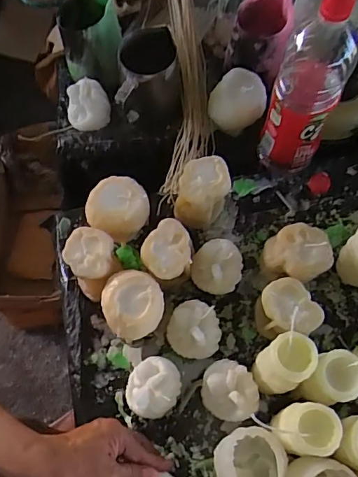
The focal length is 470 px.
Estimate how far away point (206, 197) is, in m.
0.606
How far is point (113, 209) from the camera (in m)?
0.603
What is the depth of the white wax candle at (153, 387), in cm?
56.5
